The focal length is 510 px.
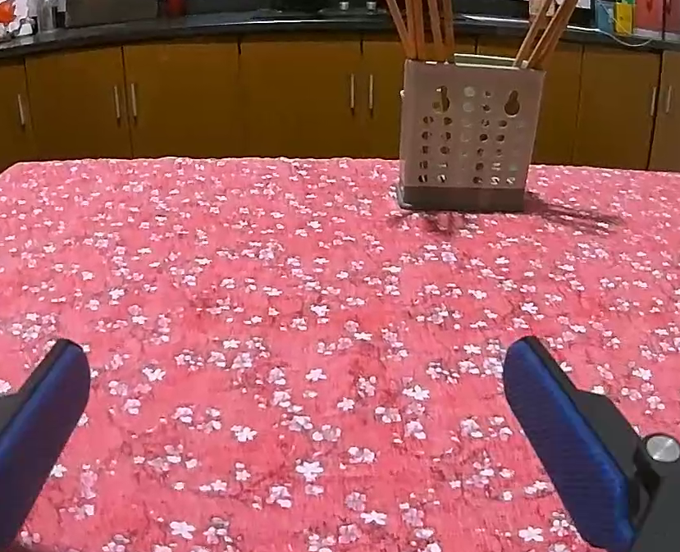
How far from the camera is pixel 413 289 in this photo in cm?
36.5

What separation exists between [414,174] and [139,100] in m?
1.314

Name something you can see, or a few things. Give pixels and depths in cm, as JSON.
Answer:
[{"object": "red flowered cloth", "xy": [301, 294], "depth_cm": 35.5}, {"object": "beige perforated utensil holder", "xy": [469, 139], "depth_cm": 45.4}, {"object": "dark counter", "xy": [137, 28], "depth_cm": 139.1}]

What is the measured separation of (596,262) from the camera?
397 millimetres

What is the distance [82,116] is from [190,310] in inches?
58.14

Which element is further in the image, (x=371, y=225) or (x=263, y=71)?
(x=263, y=71)

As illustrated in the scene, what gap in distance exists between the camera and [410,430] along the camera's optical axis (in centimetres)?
24.8

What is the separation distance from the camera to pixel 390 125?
159.3cm

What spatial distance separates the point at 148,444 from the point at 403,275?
0.739 ft

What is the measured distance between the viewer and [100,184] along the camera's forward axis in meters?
0.527

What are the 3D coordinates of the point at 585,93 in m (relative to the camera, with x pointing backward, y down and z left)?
(-1.579, -0.624, -0.900)

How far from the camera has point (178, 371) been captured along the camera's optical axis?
276 millimetres

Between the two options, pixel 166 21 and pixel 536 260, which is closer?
pixel 536 260

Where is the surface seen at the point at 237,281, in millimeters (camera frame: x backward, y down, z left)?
(-366, 5, 75)

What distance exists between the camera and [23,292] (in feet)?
1.084

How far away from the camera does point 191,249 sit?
405 millimetres

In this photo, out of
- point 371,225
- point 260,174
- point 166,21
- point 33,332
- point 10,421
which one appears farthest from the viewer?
point 166,21

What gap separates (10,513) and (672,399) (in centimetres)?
32.1
